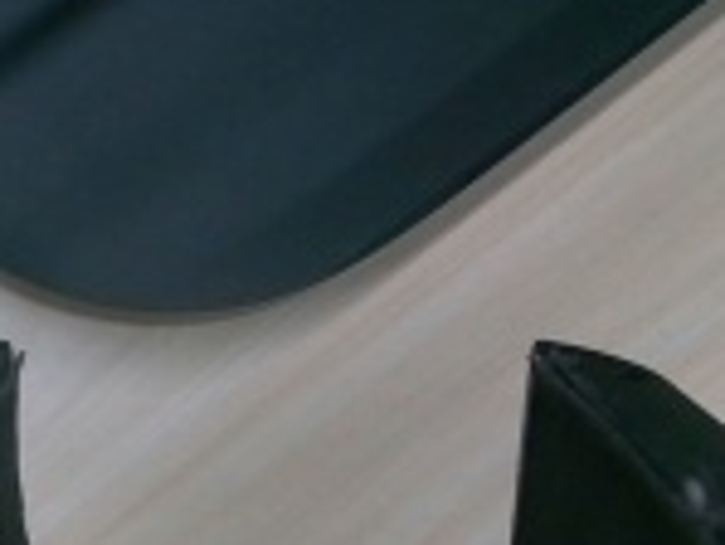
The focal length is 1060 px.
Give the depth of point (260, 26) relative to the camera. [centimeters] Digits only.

25.1

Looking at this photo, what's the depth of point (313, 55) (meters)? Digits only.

0.253

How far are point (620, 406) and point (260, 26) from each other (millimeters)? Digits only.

177

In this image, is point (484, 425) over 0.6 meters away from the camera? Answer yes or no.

No.

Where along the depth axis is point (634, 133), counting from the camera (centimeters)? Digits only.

27.4

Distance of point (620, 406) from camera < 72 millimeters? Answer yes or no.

No.

